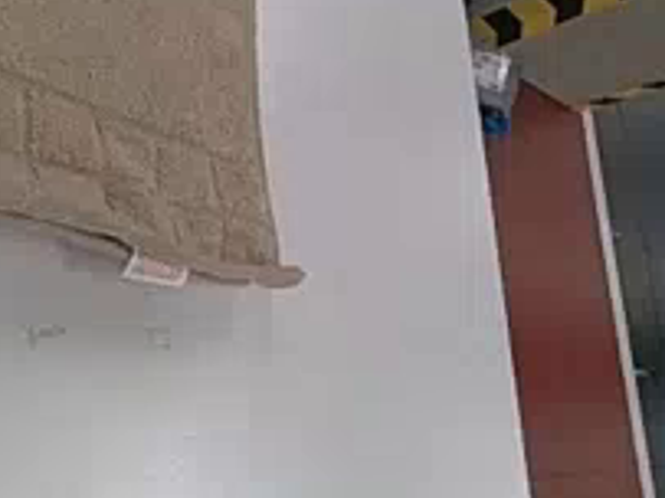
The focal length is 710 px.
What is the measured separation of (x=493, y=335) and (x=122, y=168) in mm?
283

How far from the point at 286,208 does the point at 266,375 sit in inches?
3.14

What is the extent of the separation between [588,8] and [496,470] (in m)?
2.033

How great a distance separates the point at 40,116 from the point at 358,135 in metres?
0.198

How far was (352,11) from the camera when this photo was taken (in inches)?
16.30

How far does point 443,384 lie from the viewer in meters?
0.415

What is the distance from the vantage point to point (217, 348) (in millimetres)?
295

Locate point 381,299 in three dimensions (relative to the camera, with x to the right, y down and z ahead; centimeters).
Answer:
(2.4, 2.6, 38.5)

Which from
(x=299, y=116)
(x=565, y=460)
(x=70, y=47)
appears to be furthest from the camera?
(x=565, y=460)

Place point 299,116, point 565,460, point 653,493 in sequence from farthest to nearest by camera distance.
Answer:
point 653,493, point 565,460, point 299,116

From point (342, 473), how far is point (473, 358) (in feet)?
0.443

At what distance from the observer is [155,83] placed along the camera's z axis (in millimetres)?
280

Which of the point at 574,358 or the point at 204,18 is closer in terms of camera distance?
the point at 204,18

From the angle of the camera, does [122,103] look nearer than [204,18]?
Yes

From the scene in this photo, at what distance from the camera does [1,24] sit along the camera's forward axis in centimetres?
23.0

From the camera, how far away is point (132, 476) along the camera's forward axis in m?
0.254

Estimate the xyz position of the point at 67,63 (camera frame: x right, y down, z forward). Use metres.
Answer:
(-0.098, -0.069, 0.248)

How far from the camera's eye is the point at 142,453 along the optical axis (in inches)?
10.20

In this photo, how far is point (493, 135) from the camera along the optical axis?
2.393 metres

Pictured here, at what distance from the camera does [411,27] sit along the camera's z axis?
45.9cm

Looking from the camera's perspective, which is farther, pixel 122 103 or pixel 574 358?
pixel 574 358

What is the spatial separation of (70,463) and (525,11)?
7.453ft

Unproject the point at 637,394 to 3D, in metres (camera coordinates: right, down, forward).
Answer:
(1.090, 0.523, 2.844)
